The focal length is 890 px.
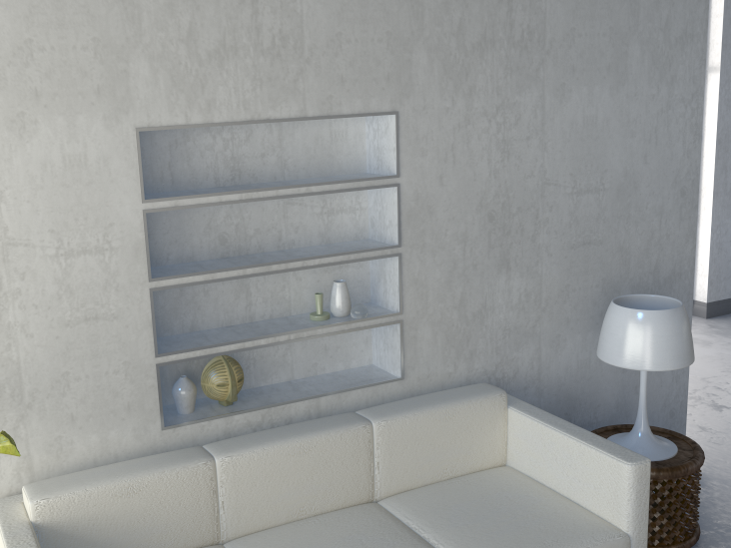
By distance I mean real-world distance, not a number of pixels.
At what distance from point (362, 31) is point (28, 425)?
1.67 meters

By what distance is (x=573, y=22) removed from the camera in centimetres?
342

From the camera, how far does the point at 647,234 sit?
150 inches

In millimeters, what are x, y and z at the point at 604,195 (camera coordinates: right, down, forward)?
(961, -318, 3647)

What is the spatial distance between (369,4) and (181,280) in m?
1.12

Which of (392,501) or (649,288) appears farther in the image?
(649,288)

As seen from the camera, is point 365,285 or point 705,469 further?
point 705,469

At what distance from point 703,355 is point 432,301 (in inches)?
120

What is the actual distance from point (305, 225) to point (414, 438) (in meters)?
0.86

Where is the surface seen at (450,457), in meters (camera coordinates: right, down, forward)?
(0.30, 0.66, 3.18)

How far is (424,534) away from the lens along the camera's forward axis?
9.26 feet

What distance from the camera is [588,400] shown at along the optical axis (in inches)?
150

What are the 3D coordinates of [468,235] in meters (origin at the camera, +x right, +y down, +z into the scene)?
(0.39, -0.15, 3.35)

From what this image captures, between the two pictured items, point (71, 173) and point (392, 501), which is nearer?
point (71, 173)

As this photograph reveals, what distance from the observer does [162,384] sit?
121 inches

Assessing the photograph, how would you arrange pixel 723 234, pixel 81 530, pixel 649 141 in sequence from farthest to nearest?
pixel 723 234 → pixel 649 141 → pixel 81 530

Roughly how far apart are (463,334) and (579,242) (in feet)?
2.09

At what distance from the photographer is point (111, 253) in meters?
2.70

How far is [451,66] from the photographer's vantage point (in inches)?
125

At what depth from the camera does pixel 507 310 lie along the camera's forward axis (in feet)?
11.5

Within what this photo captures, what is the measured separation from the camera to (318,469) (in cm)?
292

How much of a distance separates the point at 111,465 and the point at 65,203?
2.69 ft

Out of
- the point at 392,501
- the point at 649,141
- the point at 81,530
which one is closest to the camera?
the point at 81,530
